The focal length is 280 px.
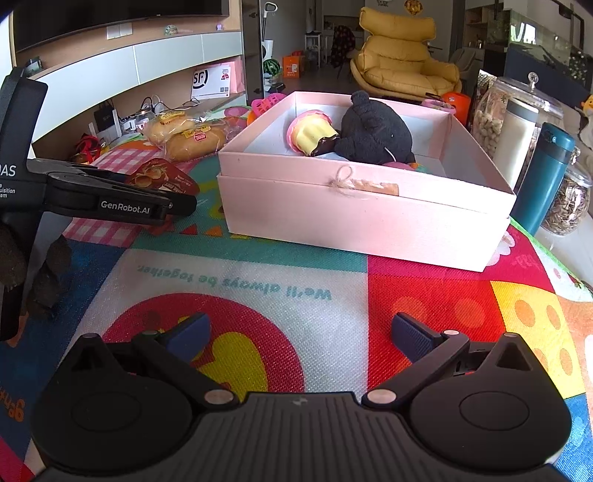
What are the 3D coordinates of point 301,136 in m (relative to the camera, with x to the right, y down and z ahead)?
(0.001, -0.120, 0.275)

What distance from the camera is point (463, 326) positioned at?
0.481 feet

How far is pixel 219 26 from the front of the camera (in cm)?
147.7

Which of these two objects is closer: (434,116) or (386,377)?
(386,377)

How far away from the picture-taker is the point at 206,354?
0.457ft

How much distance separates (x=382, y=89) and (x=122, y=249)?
175.3cm

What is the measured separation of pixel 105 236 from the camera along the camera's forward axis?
0.214 meters

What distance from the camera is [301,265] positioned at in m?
0.187

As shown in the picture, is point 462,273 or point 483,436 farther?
point 462,273

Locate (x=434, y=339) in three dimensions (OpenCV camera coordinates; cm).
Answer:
(5.1, 3.4, 9.2)

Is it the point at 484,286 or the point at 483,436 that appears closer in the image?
the point at 483,436

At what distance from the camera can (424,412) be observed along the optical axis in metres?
0.046

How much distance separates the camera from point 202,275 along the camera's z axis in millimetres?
182

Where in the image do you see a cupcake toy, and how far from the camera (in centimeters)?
(311, 134), 26.9 centimeters

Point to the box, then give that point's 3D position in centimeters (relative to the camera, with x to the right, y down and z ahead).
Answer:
(352, 223), at (3.4, -1.7, 17.6)

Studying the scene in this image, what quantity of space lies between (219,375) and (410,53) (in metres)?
2.386

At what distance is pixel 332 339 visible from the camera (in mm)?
147

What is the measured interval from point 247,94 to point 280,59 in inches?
75.48

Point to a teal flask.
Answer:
[545, 182]

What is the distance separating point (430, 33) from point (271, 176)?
2.453m

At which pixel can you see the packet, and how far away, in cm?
[159,178], 22.8 cm
